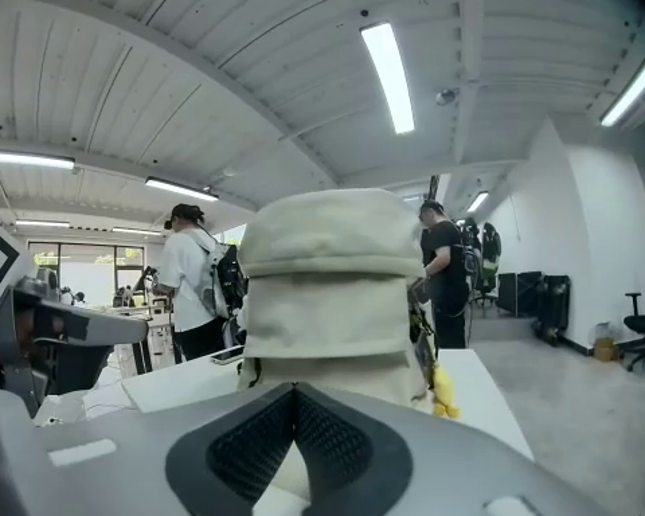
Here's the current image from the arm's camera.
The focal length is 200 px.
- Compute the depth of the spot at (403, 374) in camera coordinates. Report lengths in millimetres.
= 221
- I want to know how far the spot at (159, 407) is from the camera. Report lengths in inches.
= 9.8
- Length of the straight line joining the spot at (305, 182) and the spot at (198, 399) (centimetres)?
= 370.5
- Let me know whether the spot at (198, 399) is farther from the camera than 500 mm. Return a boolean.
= false
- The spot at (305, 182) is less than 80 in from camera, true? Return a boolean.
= false
